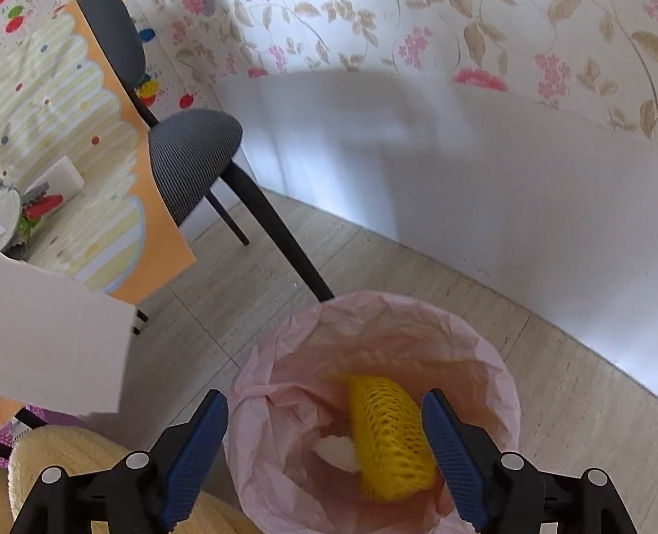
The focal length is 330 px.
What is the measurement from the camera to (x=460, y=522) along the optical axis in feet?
0.608

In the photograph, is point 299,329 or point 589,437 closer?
point 299,329

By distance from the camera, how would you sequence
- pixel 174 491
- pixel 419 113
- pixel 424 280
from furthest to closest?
pixel 424 280 → pixel 419 113 → pixel 174 491

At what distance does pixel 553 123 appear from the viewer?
30.7 centimetres

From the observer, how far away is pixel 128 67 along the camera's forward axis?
0.398 m

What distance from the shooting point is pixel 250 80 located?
0.679m

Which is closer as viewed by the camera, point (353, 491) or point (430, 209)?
point (353, 491)

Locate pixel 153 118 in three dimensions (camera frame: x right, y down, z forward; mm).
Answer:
(-307, -278, 479)

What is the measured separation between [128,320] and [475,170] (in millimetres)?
492

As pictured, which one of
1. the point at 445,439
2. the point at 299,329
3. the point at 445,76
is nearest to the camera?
the point at 445,439

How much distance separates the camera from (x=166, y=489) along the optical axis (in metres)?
0.057

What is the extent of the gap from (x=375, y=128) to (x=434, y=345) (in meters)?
0.406

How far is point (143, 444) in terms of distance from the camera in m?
0.586

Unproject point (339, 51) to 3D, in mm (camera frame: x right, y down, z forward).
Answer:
(18, -369, 463)

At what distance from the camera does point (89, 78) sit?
14.50 inches

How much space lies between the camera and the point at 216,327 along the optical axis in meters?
0.746

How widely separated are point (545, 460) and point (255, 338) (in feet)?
2.103

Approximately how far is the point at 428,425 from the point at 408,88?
1.588 feet

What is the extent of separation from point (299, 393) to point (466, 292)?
17.31 inches

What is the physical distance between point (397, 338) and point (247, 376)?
169 millimetres

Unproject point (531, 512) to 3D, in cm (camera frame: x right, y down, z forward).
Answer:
(4.5, 5.1, 4.5)

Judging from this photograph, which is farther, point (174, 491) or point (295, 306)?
point (295, 306)

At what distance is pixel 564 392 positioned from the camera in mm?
451
